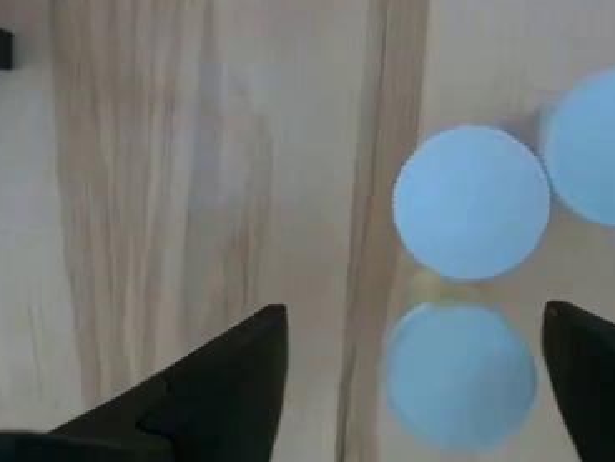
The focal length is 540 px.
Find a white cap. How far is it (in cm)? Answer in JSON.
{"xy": [472, 186], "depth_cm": 9.0}
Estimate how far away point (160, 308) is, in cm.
16.0
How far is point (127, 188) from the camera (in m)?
0.156
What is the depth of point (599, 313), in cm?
15.2
